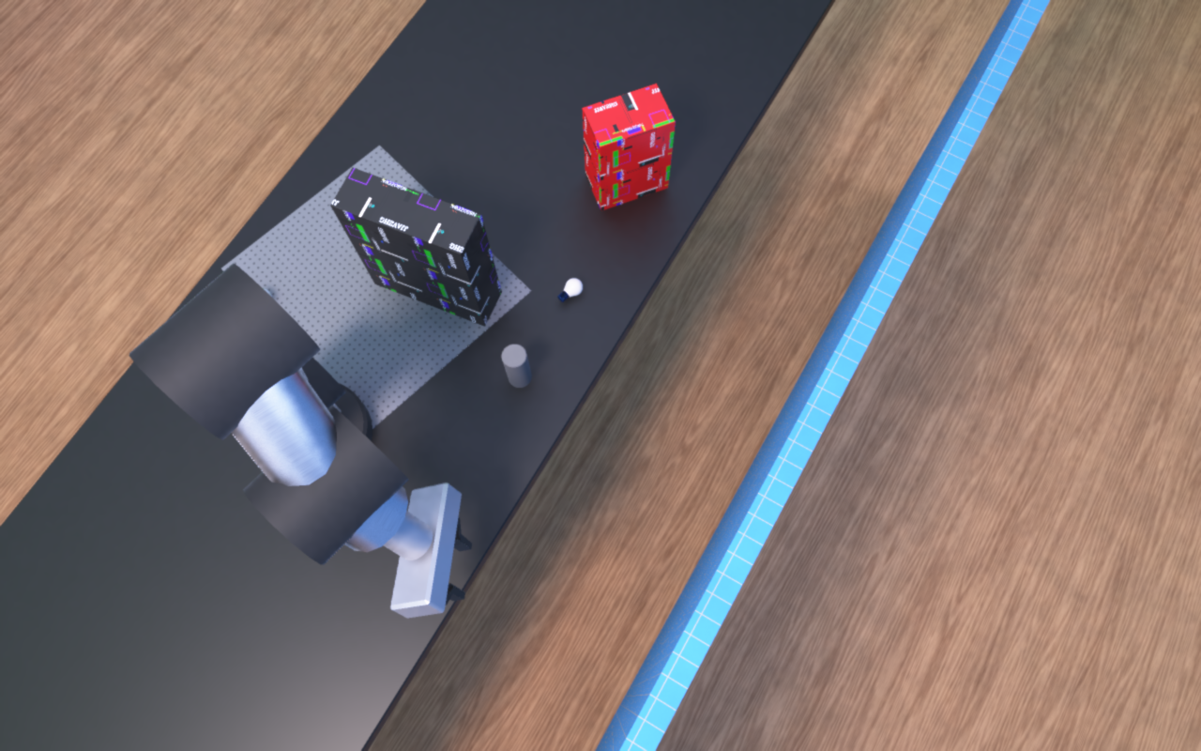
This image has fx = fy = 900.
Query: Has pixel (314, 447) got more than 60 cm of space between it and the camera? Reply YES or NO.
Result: YES
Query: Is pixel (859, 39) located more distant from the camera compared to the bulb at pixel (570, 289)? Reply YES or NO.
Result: YES
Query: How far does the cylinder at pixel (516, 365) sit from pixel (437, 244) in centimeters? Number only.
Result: 18.5
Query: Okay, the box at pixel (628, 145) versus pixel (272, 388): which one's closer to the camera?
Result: pixel (272, 388)
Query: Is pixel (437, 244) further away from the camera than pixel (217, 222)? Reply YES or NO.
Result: NO
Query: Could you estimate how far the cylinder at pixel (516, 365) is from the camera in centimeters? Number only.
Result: 112.2
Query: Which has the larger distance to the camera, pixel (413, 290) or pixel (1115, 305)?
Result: pixel (1115, 305)
